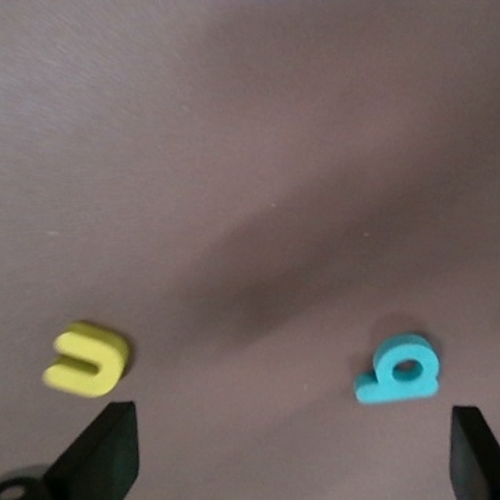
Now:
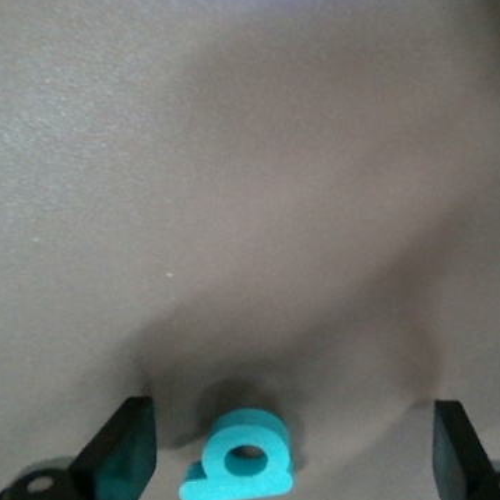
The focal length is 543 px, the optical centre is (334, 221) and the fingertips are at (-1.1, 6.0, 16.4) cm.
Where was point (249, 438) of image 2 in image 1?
[412, 354]
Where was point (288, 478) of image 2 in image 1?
[435, 383]
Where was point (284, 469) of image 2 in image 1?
[433, 377]
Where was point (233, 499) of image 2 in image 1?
[395, 398]
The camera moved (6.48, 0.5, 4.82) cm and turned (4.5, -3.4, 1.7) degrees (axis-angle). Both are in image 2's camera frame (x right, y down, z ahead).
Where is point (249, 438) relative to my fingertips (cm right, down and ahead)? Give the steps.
In image 1: (412, 354)
Lens distortion: small
Without the rotation = (412, 354) rotated by (-4.5, 3.4, -1.7) degrees = (452, 399)
Shift in x = 452 − 249 = 203 px
Pixels from centre = 452 − 334 = 118 px
Depth = (focal length × move right − pixels from centre × move ahead) ÷ shift = (543 × 6.48 − 118 × 4.82) ÷ 203 = (3518.64 − 568.76) ÷ 203 = 2949.88 ÷ 203 = 14.5 cm
Right of the camera = (x − centre x) × depth ÷ focal length = (249 − 334) × 14.5 ÷ 543 = -2.3 cm
Down from the camera = (y − centre y) × depth ÷ focal length = (438 − 221) × 14.5 ÷ 543 = 5.8 cm
From the fingertips = (right, down, depth) − fingertips = (-2.3, 5.8, 14.5) − (-1.1, 6.0, 16.4) = (-1.2, -0.2, -1.9) cm
Between the fingers? yes
